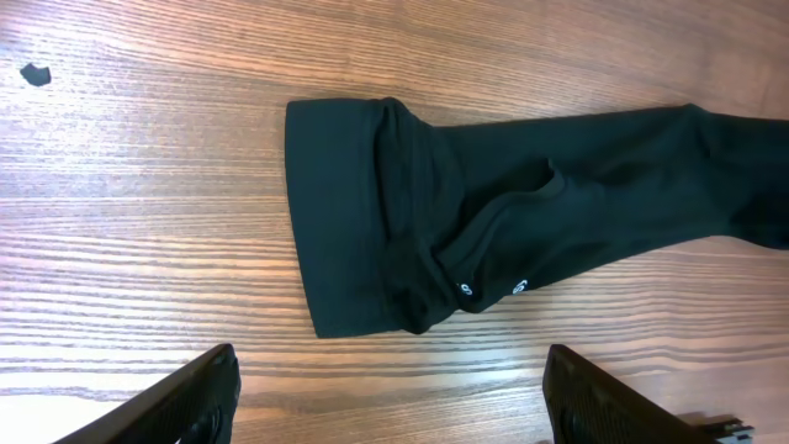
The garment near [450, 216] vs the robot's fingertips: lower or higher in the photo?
The garment near [450, 216] is higher in the photo.
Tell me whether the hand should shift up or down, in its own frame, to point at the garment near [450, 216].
It's down.
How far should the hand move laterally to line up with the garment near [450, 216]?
It's 4.7 centimetres to the right.
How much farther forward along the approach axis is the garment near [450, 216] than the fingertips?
The garment near [450, 216] is 23.4 centimetres ahead.
